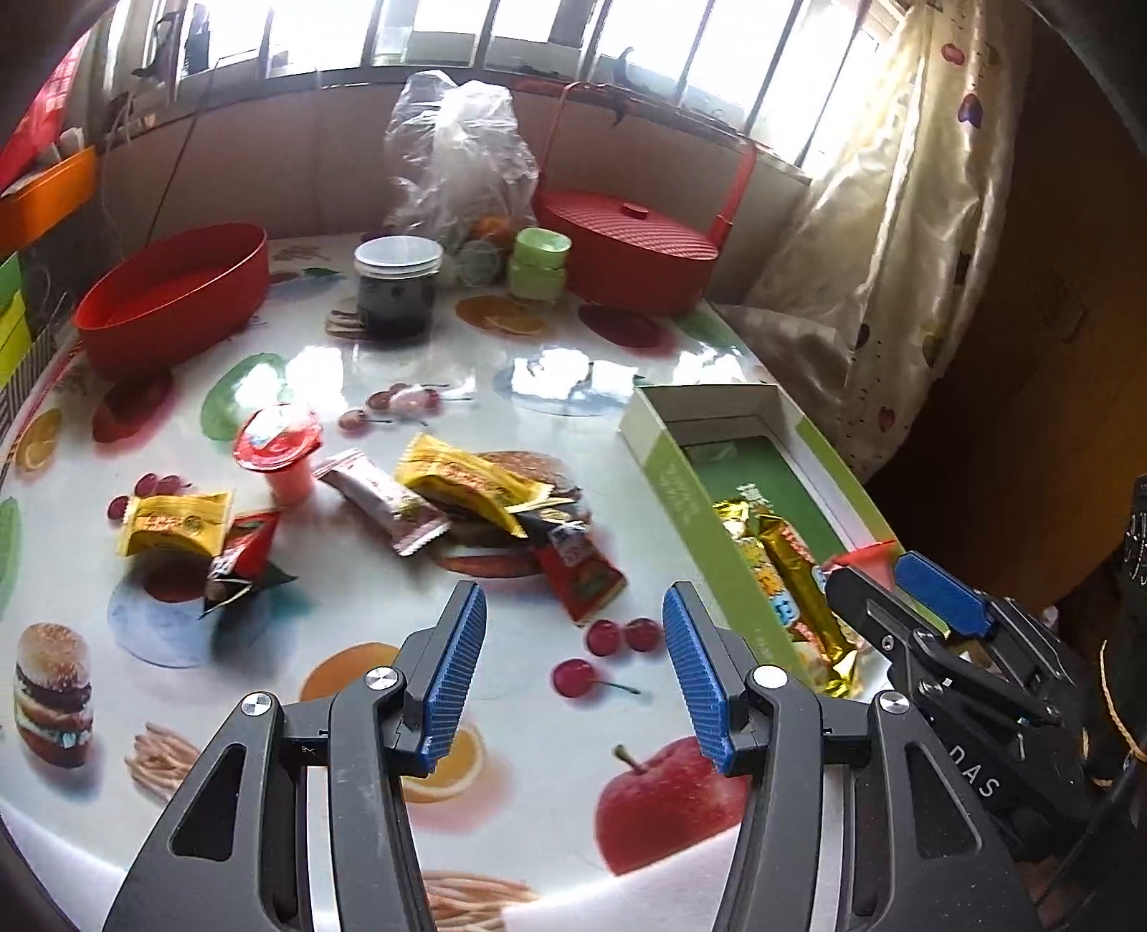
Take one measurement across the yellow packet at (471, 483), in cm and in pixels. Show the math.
Physical span ≈ 2.7 cm
Opposite edges: (462, 506), (482, 459)
Apparent span = √((482 − 462)² + (506 − 459)²) = 51 px
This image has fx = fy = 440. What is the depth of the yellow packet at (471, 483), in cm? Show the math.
Distance = focal length × physical span / apparent span = 440 × 2.7 / 51 = 23.3 cm
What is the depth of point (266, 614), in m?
0.16
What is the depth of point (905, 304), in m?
0.50
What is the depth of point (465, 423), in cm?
27.2
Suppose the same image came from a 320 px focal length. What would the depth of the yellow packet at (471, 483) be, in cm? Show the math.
Distance = focal length × physical span / apparent span = 320 × 2.7 / 51 = 16.9 cm
